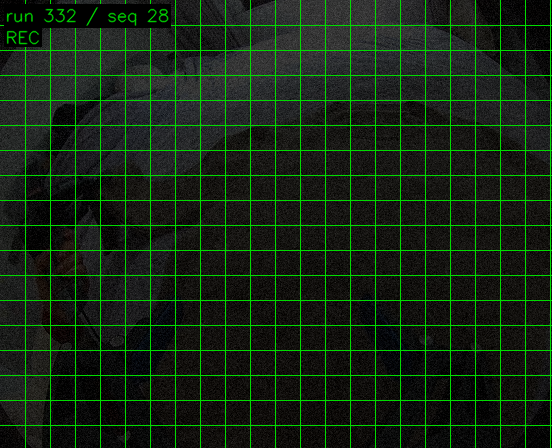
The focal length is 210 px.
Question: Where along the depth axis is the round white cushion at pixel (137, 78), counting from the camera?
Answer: About 858 mm.

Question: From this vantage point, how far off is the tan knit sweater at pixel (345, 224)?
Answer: That's 168 mm.

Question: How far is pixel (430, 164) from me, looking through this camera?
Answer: 160 mm or so.

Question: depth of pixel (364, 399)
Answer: I'd say 92 mm.

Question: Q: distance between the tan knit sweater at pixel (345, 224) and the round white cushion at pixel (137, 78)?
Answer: Estimated: 1487 mm.

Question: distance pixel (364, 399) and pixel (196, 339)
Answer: ~148 mm

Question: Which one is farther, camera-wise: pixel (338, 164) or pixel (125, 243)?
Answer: Pixel (125, 243) is the farther one.

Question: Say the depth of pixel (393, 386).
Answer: 89 mm, roughly.

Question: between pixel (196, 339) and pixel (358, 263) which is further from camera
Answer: pixel (196, 339)

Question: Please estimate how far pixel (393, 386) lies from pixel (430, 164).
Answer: 199 mm

